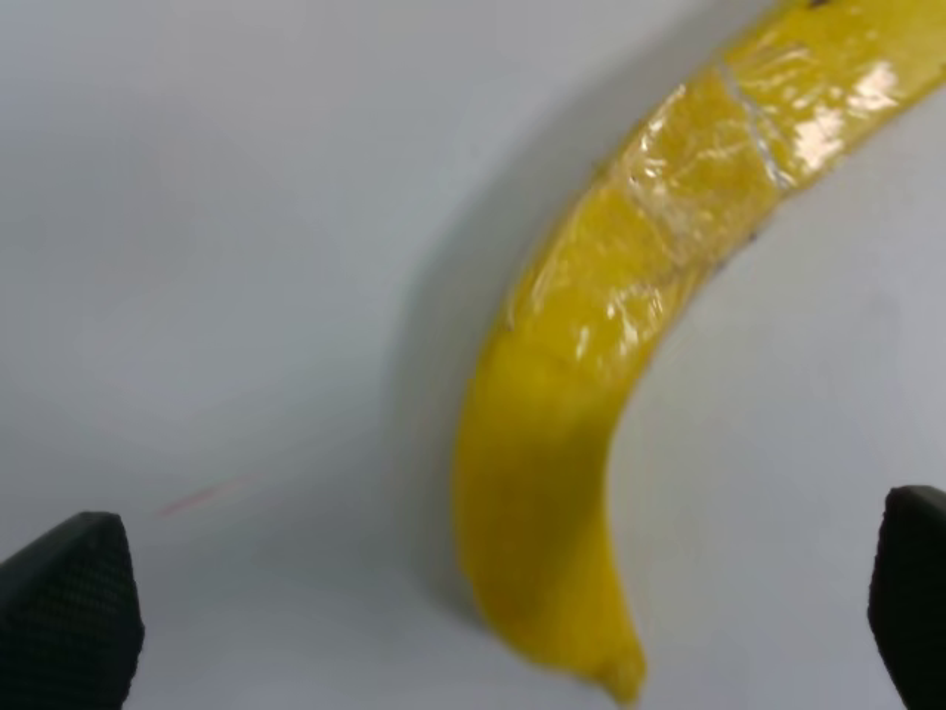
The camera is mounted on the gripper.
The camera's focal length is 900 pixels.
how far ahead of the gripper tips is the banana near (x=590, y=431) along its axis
5.6 centimetres.
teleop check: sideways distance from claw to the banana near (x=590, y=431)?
1.9 centimetres to the right.
